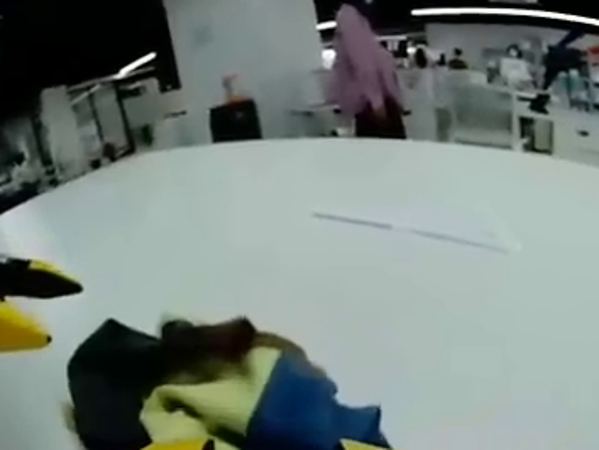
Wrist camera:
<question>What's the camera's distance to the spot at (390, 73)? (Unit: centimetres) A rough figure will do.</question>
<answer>175 cm.</answer>
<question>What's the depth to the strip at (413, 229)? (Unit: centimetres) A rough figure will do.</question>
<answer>46 cm.</answer>
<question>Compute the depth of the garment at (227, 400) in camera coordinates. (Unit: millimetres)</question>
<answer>165 mm.</answer>
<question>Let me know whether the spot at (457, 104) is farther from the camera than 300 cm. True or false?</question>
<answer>False.</answer>
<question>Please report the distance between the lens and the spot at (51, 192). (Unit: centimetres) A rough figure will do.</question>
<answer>137 cm.</answer>
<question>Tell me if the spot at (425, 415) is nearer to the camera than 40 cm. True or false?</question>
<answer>True.</answer>
